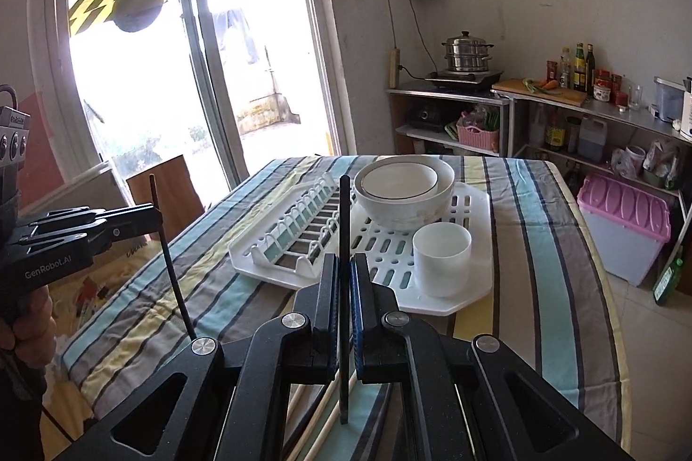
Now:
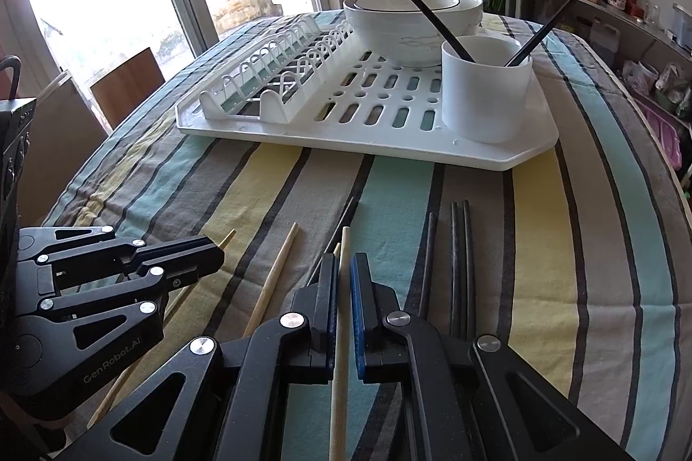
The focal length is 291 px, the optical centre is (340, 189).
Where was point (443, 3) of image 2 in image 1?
[425, 182]
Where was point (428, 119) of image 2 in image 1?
[406, 279]
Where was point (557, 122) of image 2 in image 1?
[500, 269]
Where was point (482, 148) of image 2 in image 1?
[436, 301]
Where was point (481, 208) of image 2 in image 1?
hidden
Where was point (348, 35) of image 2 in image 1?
[356, 199]
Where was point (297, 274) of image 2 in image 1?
hidden
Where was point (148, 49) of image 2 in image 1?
[181, 156]
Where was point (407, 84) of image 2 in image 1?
[396, 248]
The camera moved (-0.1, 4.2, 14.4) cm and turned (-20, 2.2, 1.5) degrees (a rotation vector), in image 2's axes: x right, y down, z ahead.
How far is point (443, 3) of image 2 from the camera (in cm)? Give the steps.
Same point in image 1: (425, 182)
Lens distortion: too large to triangulate
Depth ~ 27.2 cm
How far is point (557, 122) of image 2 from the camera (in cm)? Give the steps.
Same point in image 1: (500, 269)
Lens distortion: too large to triangulate
Depth ~ 21.3 cm
